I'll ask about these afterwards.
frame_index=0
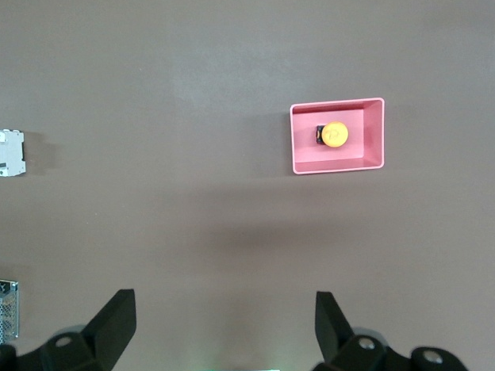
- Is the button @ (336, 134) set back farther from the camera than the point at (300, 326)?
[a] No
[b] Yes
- a
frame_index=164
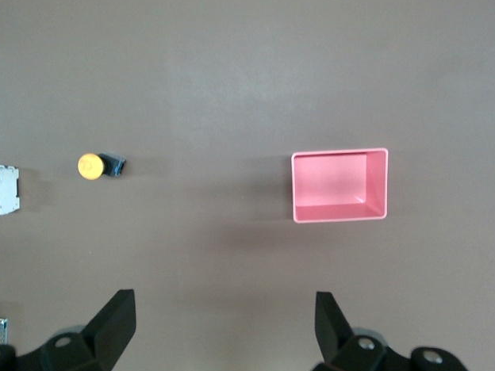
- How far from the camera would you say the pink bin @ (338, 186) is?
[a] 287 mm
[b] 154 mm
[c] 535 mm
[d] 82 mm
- c
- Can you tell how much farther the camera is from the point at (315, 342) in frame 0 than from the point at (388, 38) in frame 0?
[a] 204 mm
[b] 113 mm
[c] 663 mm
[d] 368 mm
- b
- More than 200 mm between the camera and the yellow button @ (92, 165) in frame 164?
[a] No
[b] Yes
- b
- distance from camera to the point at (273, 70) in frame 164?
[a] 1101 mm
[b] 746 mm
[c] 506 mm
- c
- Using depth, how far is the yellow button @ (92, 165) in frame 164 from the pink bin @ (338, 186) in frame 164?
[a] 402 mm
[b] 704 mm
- a
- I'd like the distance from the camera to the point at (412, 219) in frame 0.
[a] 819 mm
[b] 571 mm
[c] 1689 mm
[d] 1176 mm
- b
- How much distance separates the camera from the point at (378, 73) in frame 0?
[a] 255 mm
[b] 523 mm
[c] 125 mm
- b
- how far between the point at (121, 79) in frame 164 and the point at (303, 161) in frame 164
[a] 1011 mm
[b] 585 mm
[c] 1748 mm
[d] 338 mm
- d
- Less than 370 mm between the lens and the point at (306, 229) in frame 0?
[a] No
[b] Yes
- a
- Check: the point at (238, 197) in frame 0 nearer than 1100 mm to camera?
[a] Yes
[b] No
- a
